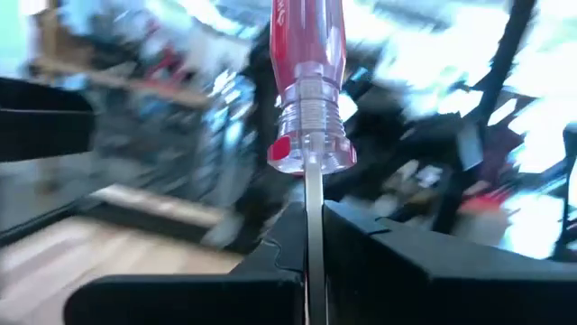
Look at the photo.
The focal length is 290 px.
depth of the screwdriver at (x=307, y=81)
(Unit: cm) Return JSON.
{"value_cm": 10.3}
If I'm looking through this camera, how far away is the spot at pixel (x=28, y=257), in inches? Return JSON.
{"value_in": 17.7}
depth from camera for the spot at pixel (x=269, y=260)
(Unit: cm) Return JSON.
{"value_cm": 6.3}
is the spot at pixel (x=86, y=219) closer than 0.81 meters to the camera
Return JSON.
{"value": true}
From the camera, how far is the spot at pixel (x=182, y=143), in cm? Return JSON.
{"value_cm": 218.8}
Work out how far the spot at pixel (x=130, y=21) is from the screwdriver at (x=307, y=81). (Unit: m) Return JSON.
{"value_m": 2.467}
